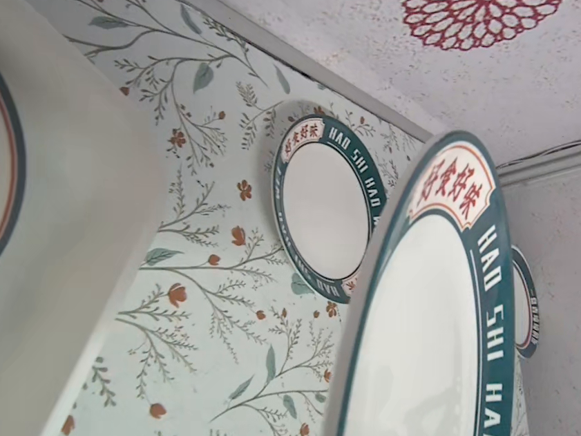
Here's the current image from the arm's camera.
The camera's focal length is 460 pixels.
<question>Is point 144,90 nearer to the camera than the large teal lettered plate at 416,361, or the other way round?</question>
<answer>large teal lettered plate at 416,361</answer>
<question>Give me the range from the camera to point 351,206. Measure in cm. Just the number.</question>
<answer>49.6</answer>
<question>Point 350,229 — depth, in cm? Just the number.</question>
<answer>48.8</answer>
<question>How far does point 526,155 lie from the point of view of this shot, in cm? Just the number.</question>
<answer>85.0</answer>
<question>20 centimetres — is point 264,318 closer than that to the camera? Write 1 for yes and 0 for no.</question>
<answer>0</answer>
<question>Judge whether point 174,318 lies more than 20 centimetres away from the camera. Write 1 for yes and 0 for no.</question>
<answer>1</answer>
